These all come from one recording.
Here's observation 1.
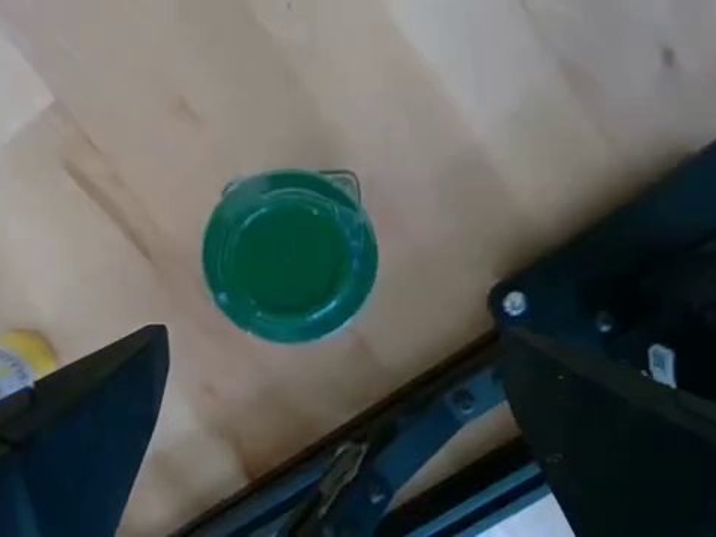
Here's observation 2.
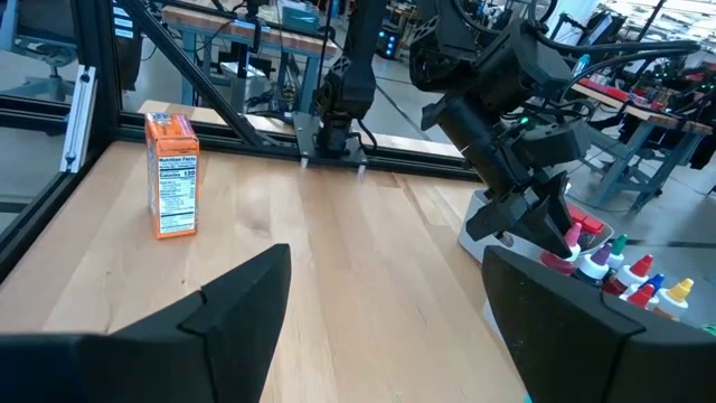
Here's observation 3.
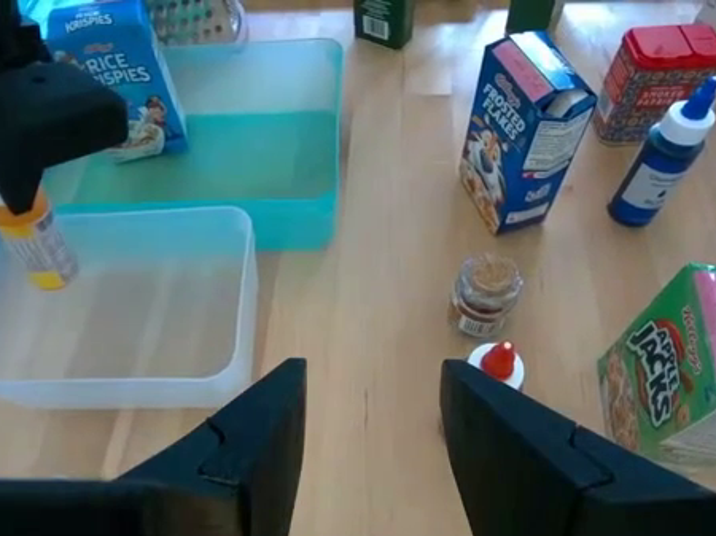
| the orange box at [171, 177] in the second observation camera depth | 37.2 centimeters |
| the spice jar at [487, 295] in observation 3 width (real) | 3.7 centimeters |
